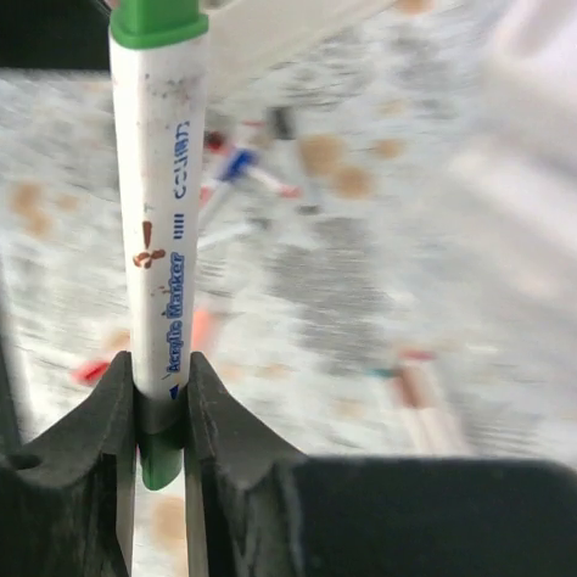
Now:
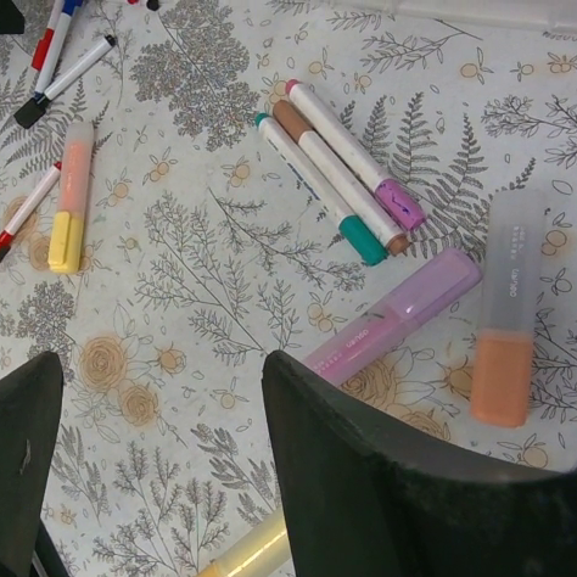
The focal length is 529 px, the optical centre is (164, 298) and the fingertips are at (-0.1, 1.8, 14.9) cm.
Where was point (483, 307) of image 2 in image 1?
out of view
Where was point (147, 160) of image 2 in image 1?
[269, 355]
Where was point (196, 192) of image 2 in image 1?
[306, 409]
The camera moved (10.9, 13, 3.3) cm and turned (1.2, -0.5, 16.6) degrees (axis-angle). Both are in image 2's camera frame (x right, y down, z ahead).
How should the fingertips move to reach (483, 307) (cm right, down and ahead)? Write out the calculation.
Same point in image 1: out of view, so can't triangulate
Depth: about 26.3 cm
Right of the camera: about 16.1 cm
Down from the camera: about 0.5 cm
From the fingertips = (right, down, depth) - fingertips = (16.1, 0.5, 26.3) - (-0.1, 1.8, 14.9) = (16.2, -1.3, 11.4) cm
Would the fingertips close on that exact spot? no
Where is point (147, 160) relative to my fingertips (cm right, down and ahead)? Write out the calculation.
Same point in image 1: (269, 355)
Lens distortion: small
With the camera's turn undone = (269, 355) rotated by (-1.2, 0.5, -16.6) degrees = (288, 333)
Parallax in y = 333 - 160 = 173 px
Pixels from centre = 333 - 298 = 35 px
Depth = (focal length * move down - pixels from centre * move ahead) / parallax = (529 * 13 - 35 * 3.3) / 173 = (6877 - 115.5) / 173 = 6761.5 / 173 = 39.1 cm
Right of the camera = (x - centre x) * depth / focal length = (147 - 164) * 39.1 / 529 = -1.3 cm
Down from the camera = (y - centre y) * depth / focal length = (160 - 298) * 39.1 / 529 = -10.2 cm
From the fingertips = (right, down, depth) - fingertips = (-1.3, -10.2, 39.1) - (-0.1, 1.8, 14.9) = (-1.2, -12.0, 24.2) cm
Would the fingertips close on that exact spot? no
